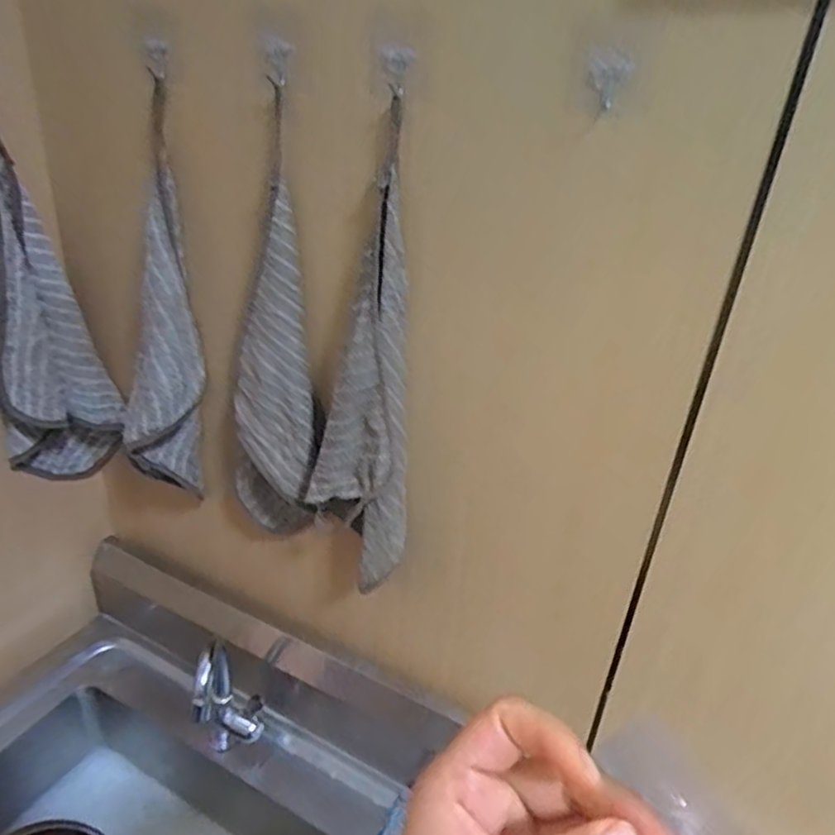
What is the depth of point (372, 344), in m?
0.49
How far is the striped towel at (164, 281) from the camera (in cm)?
61.8
